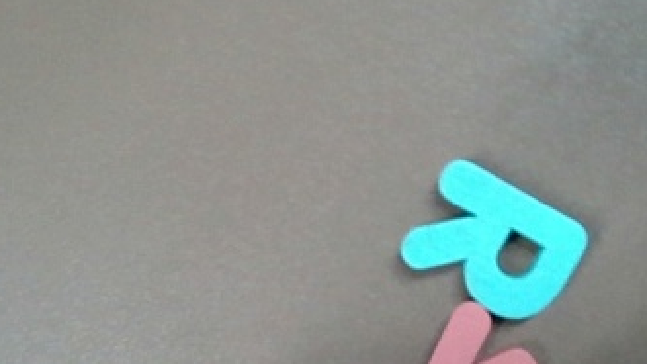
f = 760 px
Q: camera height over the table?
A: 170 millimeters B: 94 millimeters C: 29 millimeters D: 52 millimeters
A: A: 170 millimeters
